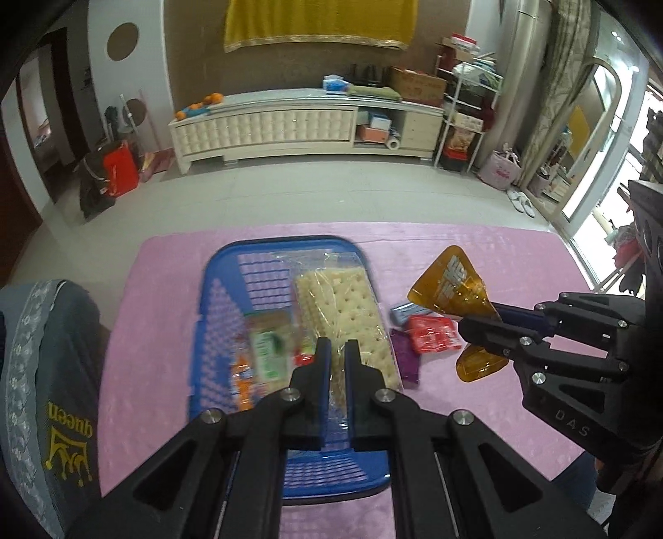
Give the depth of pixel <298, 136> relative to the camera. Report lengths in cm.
136 centimetres

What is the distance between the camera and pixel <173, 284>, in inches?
15 inches

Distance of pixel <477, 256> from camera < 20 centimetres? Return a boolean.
false

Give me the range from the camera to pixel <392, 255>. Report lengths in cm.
46 centimetres

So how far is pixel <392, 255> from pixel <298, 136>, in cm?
126 centimetres

